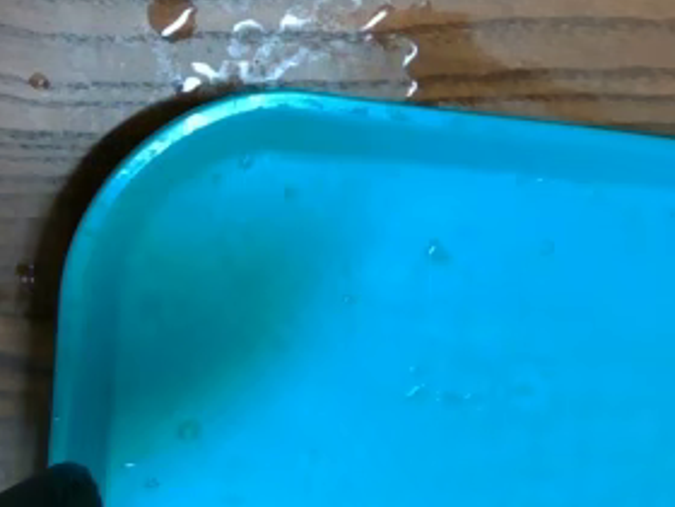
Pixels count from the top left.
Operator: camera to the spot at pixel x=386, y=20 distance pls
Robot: 20 centimetres
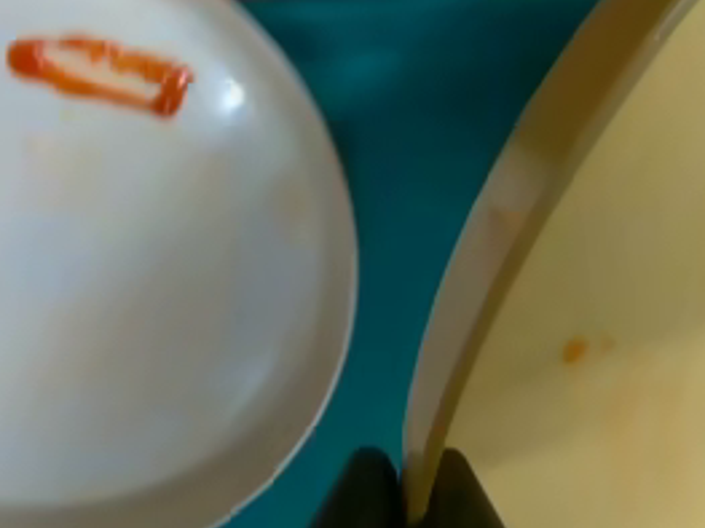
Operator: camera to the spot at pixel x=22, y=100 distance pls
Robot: 25 centimetres
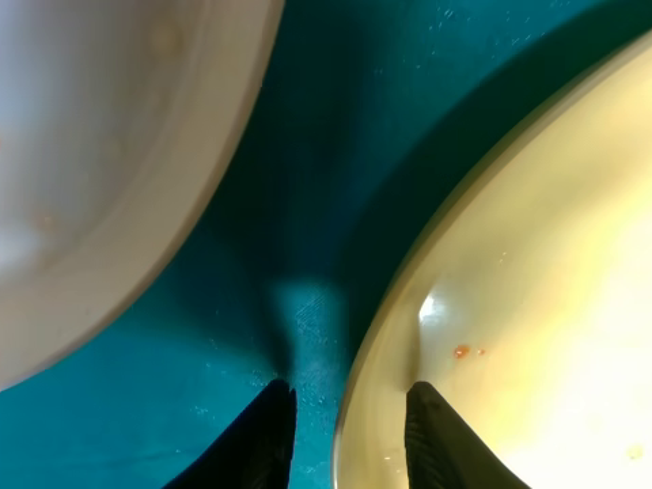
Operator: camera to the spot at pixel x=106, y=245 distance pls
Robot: 8 centimetres
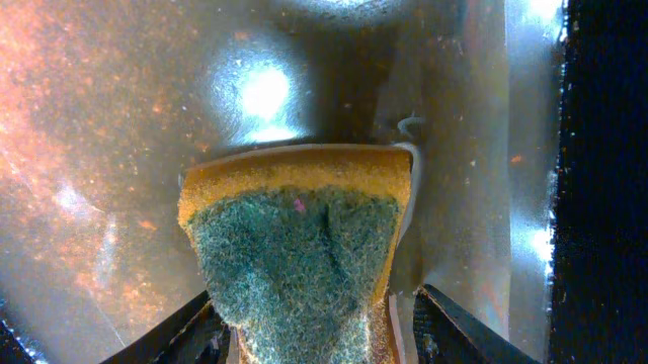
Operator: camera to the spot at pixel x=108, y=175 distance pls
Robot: 9 centimetres
